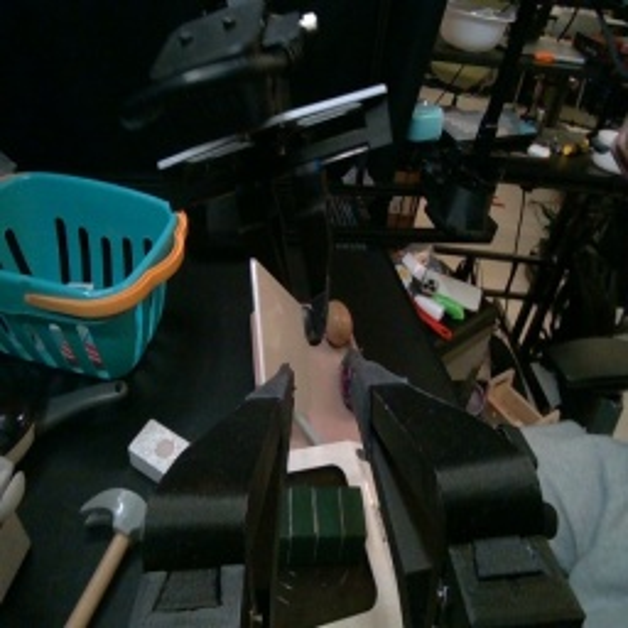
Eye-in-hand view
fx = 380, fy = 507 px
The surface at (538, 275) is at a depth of 155 centimetres.
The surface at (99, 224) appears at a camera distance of 54 centimetres.
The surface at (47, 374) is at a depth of 47 centimetres.
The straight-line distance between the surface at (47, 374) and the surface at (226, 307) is 24 centimetres.
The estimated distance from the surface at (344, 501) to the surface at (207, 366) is 26 centimetres.
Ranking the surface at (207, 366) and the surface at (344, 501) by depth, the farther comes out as the surface at (207, 366).
